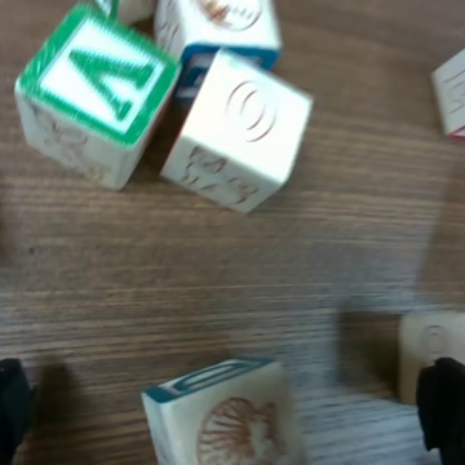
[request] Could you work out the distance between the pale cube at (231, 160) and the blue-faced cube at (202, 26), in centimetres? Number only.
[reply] 4.0
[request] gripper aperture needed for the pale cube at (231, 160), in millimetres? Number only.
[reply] 31
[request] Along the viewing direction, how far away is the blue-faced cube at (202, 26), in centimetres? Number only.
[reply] 11.5
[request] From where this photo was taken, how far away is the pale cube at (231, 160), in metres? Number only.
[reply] 0.109
